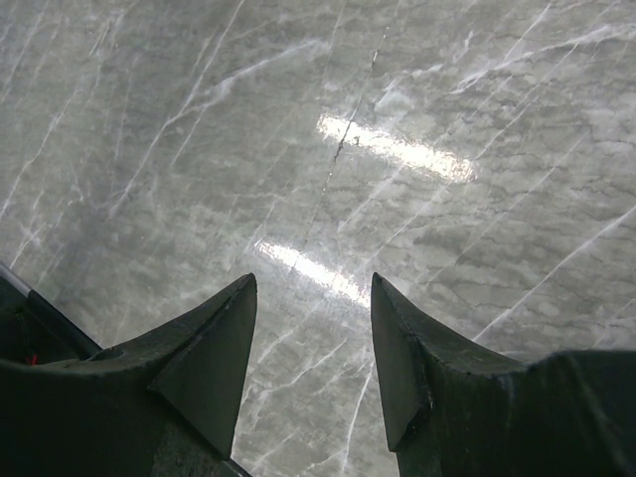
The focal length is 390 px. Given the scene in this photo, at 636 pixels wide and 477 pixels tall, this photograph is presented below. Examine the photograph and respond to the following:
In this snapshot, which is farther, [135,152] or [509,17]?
[135,152]

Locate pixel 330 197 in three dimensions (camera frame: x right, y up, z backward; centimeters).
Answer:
(0.3, 2.7, -26.5)

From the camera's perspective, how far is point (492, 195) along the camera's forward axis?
0.728 ft

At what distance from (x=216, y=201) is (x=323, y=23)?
5.98 inches

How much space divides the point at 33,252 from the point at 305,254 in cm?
33.2

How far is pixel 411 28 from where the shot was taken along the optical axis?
0.243 metres

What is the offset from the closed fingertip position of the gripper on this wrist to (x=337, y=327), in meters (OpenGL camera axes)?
(0.013, -0.042, -0.113)

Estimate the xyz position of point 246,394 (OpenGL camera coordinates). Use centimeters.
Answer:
(-5.9, -11.9, -29.3)

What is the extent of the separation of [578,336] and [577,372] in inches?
8.18

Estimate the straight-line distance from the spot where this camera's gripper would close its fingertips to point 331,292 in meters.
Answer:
0.117

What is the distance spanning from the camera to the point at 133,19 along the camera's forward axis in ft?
1.155

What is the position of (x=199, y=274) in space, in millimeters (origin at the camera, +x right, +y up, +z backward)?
(-102, -31, -314)

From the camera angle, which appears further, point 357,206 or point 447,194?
point 357,206

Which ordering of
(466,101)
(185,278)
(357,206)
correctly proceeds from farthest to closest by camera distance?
(185,278) → (357,206) → (466,101)

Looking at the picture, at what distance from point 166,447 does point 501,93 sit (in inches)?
9.10

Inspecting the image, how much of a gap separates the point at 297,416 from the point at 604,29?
0.969 ft

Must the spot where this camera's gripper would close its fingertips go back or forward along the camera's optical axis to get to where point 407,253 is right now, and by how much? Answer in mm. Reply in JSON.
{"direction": "forward", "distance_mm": 93}

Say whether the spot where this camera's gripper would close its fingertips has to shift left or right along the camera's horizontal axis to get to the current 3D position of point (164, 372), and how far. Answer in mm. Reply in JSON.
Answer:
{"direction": "left", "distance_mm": 23}

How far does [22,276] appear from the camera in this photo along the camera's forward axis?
42.3 cm

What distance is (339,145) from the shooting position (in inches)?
10.35

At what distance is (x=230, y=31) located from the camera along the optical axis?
0.997ft

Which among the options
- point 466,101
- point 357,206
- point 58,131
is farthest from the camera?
point 58,131

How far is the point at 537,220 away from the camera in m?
0.212

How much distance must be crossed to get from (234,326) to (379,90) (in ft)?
0.631

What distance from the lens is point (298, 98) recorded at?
10.91 inches

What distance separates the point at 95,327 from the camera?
36.9cm

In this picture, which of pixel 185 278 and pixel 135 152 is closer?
pixel 185 278
